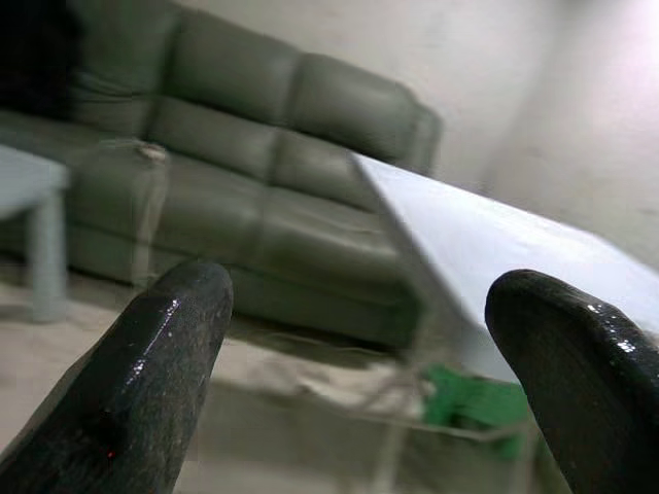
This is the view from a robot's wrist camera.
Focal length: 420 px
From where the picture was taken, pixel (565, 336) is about 7.4cm away.
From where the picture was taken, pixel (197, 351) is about 7.7cm away.
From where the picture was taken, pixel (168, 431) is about 6.6cm away.
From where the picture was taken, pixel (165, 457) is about 6.6cm away.
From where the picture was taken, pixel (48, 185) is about 90.6cm away.
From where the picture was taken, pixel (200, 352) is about 7.9cm away.
